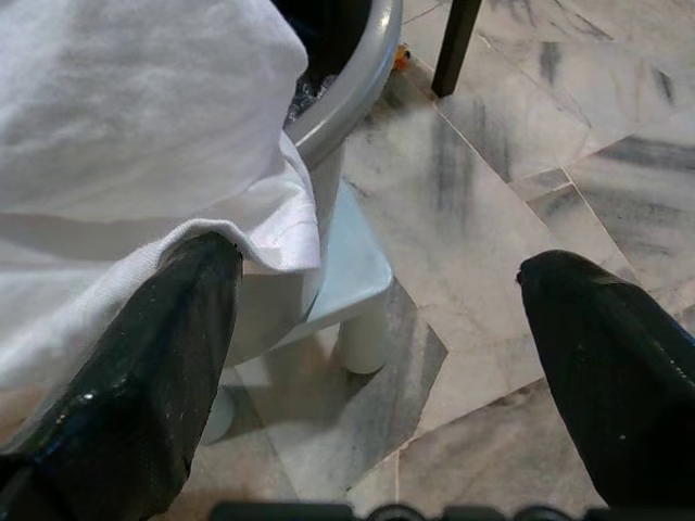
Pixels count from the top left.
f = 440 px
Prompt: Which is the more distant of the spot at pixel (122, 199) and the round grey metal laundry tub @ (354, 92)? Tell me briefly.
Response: It's the round grey metal laundry tub @ (354, 92).

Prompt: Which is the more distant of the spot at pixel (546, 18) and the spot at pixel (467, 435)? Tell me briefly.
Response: It's the spot at pixel (546, 18).

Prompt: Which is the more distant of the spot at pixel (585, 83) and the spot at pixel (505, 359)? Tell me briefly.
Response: It's the spot at pixel (585, 83).

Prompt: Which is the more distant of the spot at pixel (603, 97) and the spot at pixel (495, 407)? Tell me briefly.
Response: It's the spot at pixel (603, 97).

